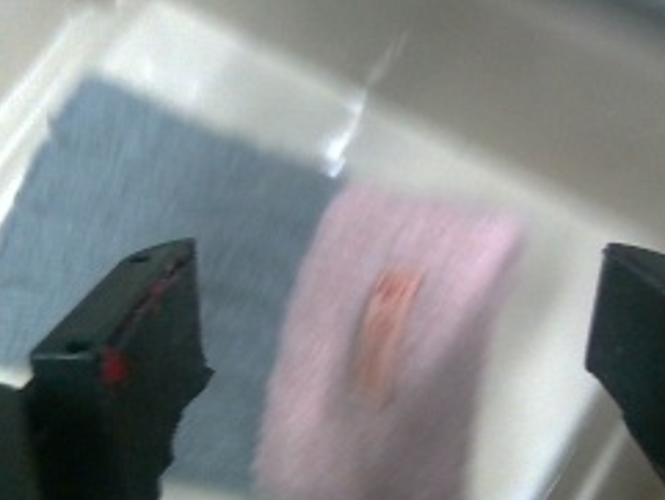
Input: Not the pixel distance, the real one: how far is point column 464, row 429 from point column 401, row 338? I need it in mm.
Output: About 31 mm
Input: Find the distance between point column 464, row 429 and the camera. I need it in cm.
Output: About 16.9 cm
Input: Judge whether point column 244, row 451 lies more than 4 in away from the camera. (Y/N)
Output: Y
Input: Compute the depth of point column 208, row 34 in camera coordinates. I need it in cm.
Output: About 21.7 cm
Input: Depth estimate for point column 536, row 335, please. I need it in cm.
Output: About 17.6 cm
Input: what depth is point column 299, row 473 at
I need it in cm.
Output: About 16.9 cm
